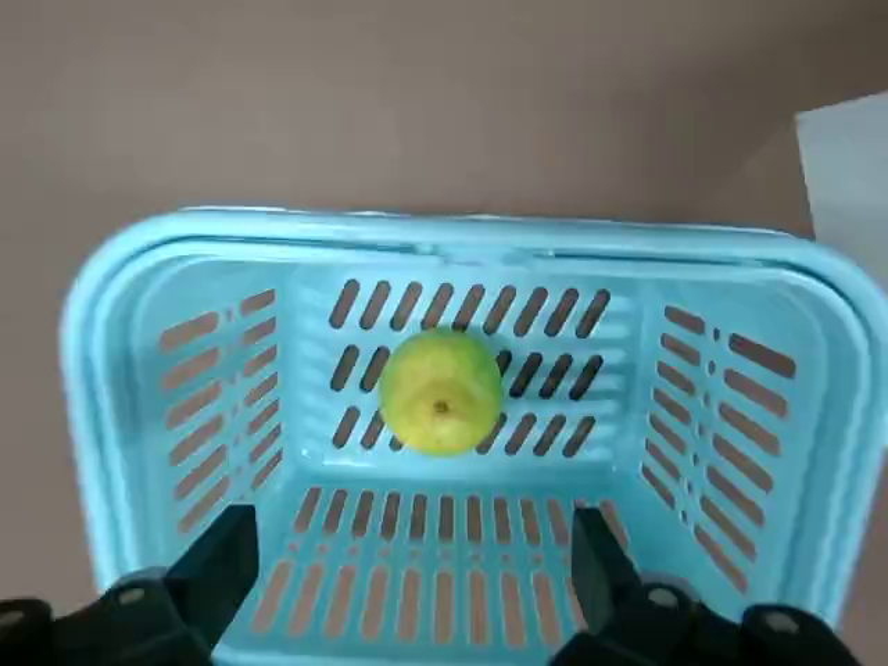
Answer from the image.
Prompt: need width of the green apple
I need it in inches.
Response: approximately 3.1 in

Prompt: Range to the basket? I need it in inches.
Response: approximately 7.6 in

